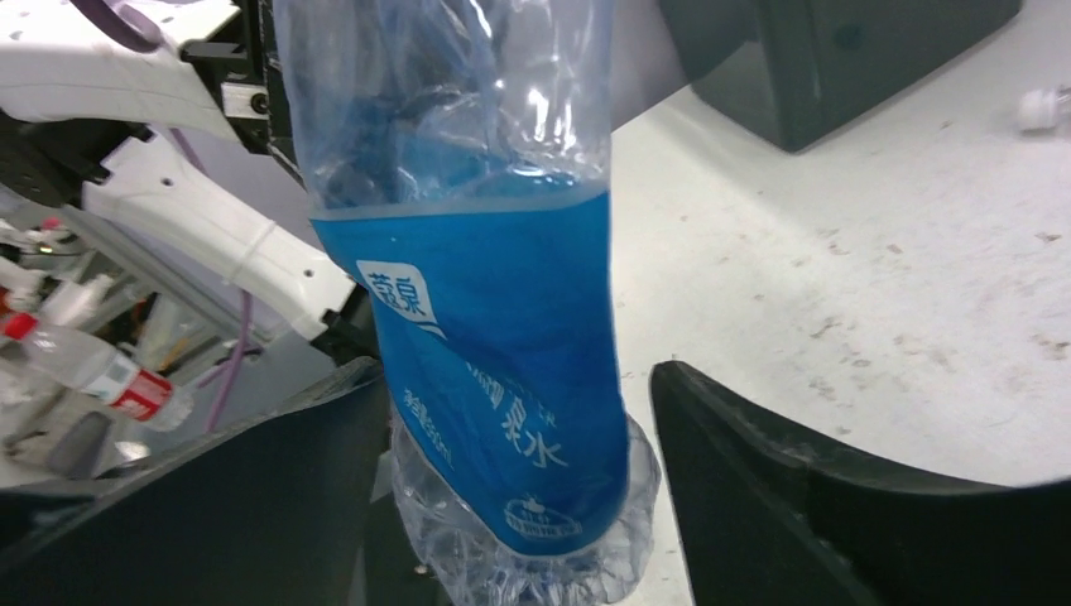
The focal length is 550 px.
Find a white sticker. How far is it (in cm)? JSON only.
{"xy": [395, 283], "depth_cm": 9.7}
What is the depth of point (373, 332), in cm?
47.4
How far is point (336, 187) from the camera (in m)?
0.095
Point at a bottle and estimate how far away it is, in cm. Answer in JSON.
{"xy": [80, 360], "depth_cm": 67.4}
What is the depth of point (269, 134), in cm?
27.9
